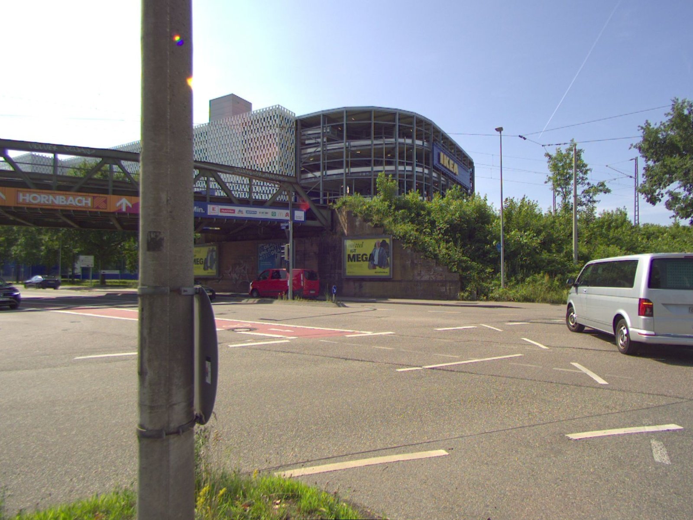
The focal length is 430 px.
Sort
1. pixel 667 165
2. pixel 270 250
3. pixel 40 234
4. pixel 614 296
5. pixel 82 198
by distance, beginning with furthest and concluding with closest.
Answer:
1. pixel 40 234
2. pixel 667 165
3. pixel 270 250
4. pixel 82 198
5. pixel 614 296

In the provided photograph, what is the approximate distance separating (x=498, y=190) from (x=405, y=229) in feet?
21.0

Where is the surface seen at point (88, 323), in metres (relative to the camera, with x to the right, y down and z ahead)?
(-8.03, 1.91, 13.34)

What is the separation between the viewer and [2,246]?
71.6m

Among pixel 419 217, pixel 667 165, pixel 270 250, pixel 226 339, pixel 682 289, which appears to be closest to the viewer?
pixel 682 289

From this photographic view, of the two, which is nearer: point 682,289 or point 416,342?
point 682,289

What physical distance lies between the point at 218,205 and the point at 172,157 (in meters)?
28.4

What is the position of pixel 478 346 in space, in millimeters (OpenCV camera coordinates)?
(2789, 1756, 8940)

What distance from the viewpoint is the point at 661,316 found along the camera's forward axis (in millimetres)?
7456

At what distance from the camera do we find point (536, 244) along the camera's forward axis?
27.9m

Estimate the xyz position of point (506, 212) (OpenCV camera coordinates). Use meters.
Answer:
(12.08, -3.43, 32.03)

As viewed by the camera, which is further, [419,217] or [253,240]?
[253,240]

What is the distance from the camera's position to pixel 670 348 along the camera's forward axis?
8764 mm

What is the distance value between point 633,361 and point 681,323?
3.30 ft

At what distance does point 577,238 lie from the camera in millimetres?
31761

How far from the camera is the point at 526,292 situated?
987 inches

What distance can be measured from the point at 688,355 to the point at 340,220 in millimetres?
24940

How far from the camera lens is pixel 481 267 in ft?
92.1

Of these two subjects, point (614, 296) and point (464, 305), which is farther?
point (464, 305)

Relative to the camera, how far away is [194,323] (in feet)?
43.4

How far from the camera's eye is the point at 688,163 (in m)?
37.7

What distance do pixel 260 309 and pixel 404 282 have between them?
12852 millimetres

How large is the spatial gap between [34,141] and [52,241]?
45037mm
